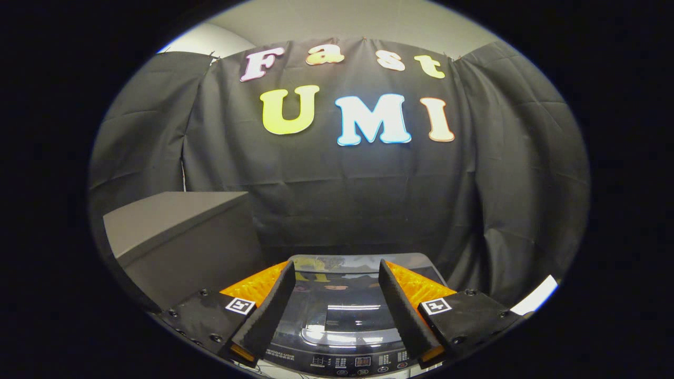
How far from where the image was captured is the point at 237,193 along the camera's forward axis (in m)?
0.306

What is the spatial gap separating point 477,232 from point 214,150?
4.892 ft

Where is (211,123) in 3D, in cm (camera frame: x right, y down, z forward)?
(-70.6, -45.8, 65.4)

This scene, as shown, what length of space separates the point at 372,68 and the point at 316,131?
537mm

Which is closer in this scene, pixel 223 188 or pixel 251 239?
pixel 251 239

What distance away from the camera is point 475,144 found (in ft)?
2.209

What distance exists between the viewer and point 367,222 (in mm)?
838

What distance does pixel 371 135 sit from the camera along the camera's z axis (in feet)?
2.465

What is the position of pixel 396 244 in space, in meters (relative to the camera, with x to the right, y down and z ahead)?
(0.294, 0.292, 0.854)

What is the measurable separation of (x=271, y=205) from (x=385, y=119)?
29.36 inches

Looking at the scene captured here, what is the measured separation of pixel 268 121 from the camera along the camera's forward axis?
754mm

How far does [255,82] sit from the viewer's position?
681 millimetres

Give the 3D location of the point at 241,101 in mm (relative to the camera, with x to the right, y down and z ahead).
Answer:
(-549, -603, 689)

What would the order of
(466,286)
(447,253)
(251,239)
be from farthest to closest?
(447,253) > (466,286) > (251,239)

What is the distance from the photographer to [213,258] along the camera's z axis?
20.4cm

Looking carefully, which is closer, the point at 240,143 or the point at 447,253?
the point at 240,143

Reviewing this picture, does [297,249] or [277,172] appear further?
[297,249]

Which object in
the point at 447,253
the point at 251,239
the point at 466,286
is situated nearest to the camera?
the point at 251,239

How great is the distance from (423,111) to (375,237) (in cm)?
78.4

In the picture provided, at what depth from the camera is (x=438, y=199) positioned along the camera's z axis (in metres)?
0.784

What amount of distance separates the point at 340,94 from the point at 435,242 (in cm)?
104.4

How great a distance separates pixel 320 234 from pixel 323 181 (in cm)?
31.4

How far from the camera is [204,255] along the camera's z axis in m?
0.183
